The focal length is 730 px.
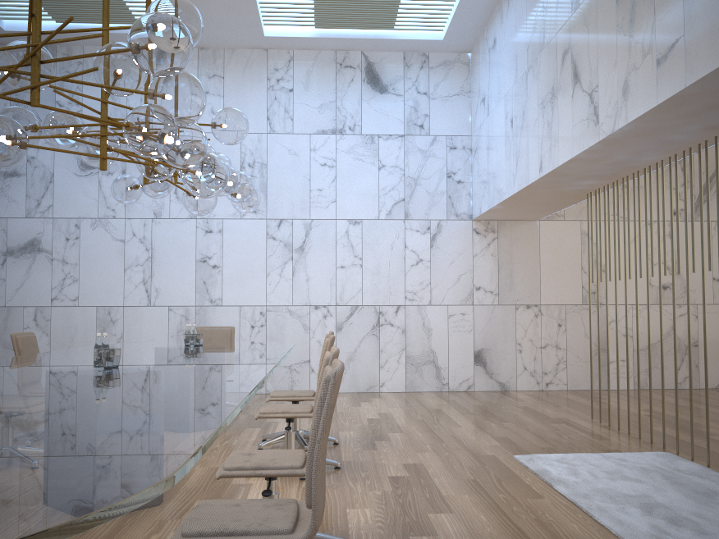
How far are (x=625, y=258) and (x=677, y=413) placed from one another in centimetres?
165

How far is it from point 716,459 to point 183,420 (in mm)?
4834

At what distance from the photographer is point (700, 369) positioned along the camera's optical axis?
35.1ft

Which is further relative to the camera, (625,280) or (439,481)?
(625,280)

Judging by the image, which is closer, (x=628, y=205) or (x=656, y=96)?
(x=656, y=96)

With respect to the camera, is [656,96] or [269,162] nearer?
[656,96]

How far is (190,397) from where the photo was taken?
2.96 m

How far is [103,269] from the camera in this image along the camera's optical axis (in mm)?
10377

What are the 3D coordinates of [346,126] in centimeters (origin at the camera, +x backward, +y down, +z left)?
(-1065, -209, 18)

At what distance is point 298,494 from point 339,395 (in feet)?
18.0

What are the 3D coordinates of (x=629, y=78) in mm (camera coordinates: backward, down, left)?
(-5115, -1354, -1909)

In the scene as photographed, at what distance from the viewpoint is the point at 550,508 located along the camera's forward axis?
14.2 feet

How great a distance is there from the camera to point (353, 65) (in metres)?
10.7

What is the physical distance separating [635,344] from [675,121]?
248 inches

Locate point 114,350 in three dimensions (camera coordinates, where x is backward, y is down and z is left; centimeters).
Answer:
(-447, 50, 149)

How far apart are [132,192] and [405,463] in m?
3.53

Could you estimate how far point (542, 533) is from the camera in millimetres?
3831

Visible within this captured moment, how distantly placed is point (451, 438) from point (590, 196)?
121 inches

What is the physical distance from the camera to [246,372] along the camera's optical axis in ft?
13.7

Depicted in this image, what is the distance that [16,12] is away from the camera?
973 centimetres

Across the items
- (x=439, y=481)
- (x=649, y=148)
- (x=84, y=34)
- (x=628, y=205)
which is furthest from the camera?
(x=84, y=34)

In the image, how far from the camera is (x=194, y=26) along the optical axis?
365cm

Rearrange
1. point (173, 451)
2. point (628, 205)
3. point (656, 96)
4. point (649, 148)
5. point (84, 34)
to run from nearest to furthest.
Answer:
1. point (173, 451)
2. point (656, 96)
3. point (649, 148)
4. point (628, 205)
5. point (84, 34)
